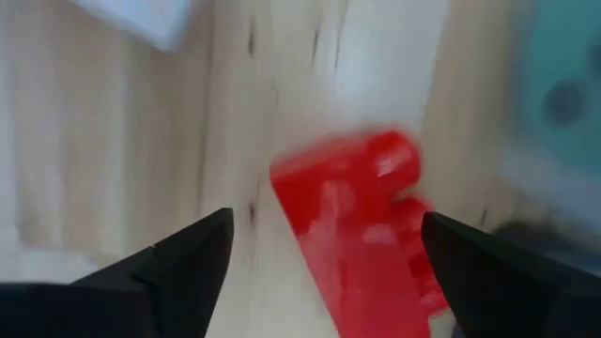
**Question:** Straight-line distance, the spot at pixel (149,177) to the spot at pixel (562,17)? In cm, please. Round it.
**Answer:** They're about 20 cm apart.

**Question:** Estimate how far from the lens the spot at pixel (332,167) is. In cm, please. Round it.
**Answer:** That's 11 cm.

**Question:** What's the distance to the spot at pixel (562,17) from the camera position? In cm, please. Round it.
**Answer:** I'd say 14 cm.

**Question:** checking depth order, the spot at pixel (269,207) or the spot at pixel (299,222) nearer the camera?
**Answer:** It's the spot at pixel (299,222).

